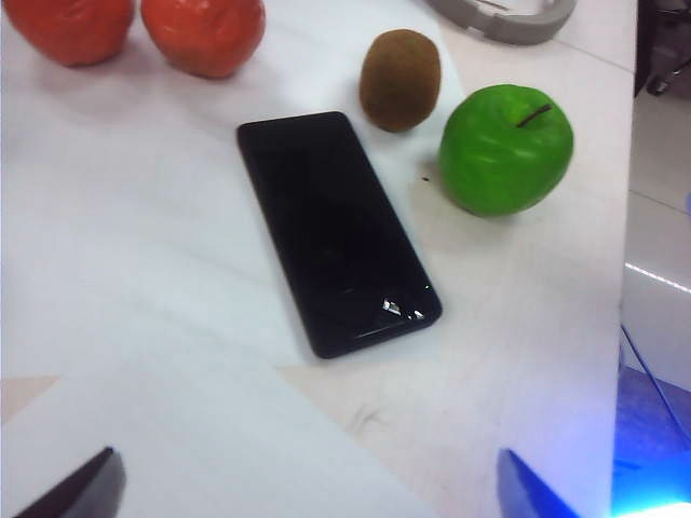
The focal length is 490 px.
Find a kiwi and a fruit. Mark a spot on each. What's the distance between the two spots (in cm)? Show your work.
Kiwi: pixel (402, 67), depth ≈ 32.5 cm
Fruit: pixel (207, 38), depth ≈ 30.7 cm
Offset across the image ≈ 12.3 cm
Depth offset = 32.5 − 30.7 = 1.8 cm
Total distance = √(offset across the image² + depth offset²) = √(12.3² + 1.8²) = 12.4 cm
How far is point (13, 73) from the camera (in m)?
0.32
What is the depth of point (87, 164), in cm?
29.7
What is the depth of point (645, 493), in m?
0.54
